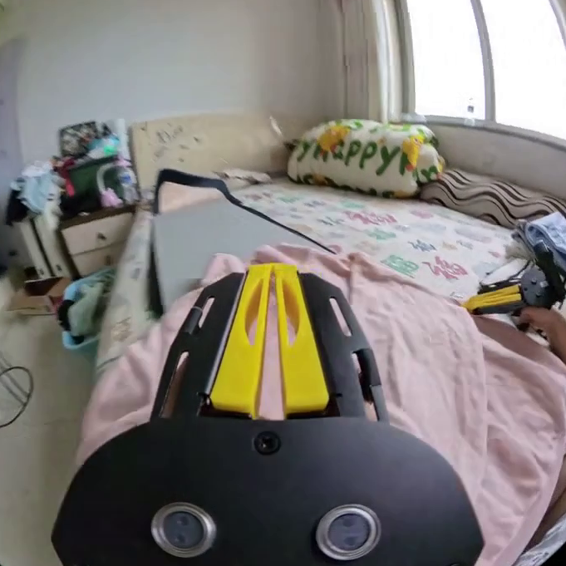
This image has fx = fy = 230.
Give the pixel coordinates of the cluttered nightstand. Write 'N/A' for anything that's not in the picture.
(91,235)

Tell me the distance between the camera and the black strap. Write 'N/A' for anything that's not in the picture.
134 cm.

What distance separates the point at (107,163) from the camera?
117 cm.

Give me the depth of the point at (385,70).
131 cm.

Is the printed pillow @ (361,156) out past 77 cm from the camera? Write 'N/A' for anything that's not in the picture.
Yes.

